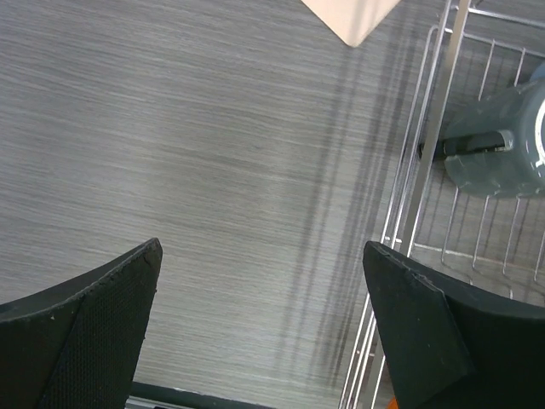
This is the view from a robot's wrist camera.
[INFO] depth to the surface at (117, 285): 10.4 centimeters
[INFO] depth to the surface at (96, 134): 31.0 centimeters
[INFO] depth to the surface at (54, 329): 7.3 centimeters
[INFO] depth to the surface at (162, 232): 31.6 centimeters
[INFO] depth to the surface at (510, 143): 21.5 centimeters
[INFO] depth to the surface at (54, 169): 31.0 centimeters
